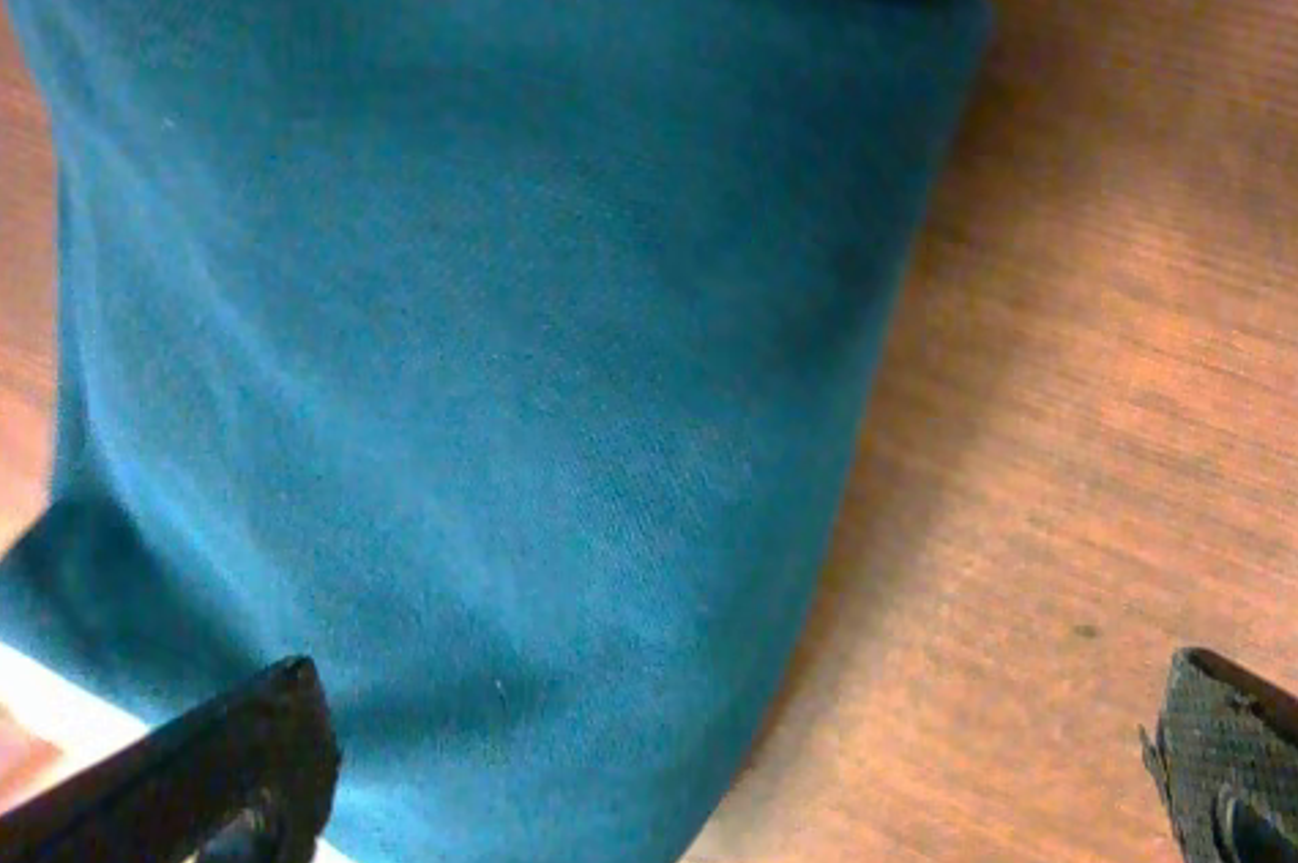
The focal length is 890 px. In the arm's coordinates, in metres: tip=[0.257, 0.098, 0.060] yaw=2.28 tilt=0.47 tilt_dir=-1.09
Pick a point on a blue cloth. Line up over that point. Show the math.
Blue cloth: at (498, 143)
Spot straight below the gripper: (926, 458)
Gap right in the image ≈ -0.039 m
Gap up in the image ≈ 0.056 m
Image right, in the arm's axes = (cos(yaw), sin(yaw)) = (cos(2.28), sin(2.28)) = (-0.651, 0.759)
Image up, in the arm's axes = (-sin(yaw), cos(yaw)) = (-0.759, -0.651)
Move = gap right × image right + gap up × image up = -0.039 × (-0.651, 0.759) + 0.056 × (-0.759, -0.651) = (-0.017, -0.066) m
Target = tip + move = (0.257, 0.098) + (-0.017, -0.066) = (0.240, 0.032) m
Length of the move = √((-0.017)² + (-0.066)²) = 0.068 m
Lined up before moving (within 0.02 m)? 0.068 ≥ 0.02, so no
